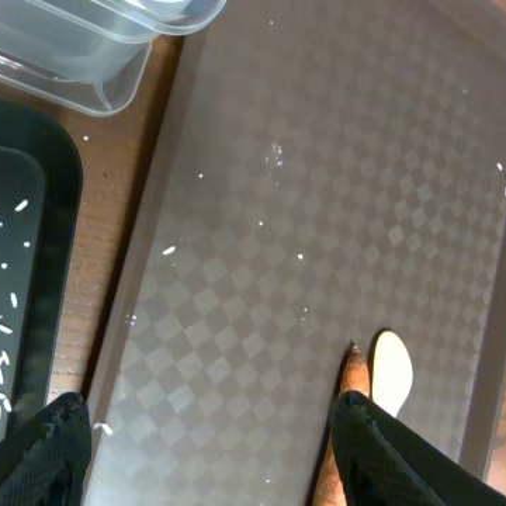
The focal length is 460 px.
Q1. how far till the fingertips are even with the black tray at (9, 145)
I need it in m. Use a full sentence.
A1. Measured along the approach axis, the fingertips are short of the black tray at (9, 145) by 0.131 meters.

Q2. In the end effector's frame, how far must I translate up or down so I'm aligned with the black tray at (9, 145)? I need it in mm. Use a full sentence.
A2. The gripper's vertical error to the black tray at (9, 145), expressed in its own frame, is 27 millimeters up.

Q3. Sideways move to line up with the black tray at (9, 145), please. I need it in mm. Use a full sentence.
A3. The sideways correction needed to align the end effector with the black tray at (9, 145) is 87 millimeters to the left.

